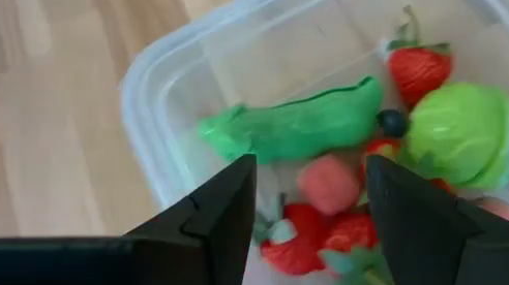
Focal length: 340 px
Query: Which half of the picture (left or right) would you mask so that the dark berry disappears?
Result: right
Query: Which is safer from a crop that removes the top part of the photo, the dark berry or the strawberry near <419, 63>?
Result: the dark berry
Query: Rejecting the object shown higher in the frame, which of the strawberry near <419, 63> or the dark berry would be chosen?
Result: the dark berry
